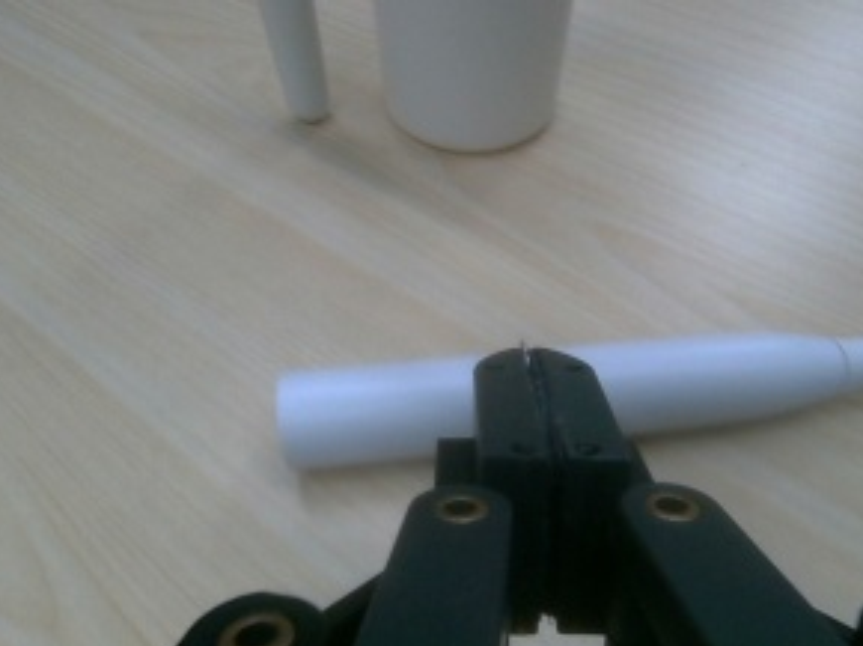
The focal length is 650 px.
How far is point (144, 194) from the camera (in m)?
0.237
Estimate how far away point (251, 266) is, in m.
0.217
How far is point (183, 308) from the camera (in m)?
0.207
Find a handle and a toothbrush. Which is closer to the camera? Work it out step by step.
Handle: pixel (293, 37), depth ~ 23.2 cm
Toothbrush: pixel (364, 415), depth ~ 16.2 cm
Compare the depths: 16.2 < 23.2
Closer: toothbrush
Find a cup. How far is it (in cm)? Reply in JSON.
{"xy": [468, 52], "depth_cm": 21.5}
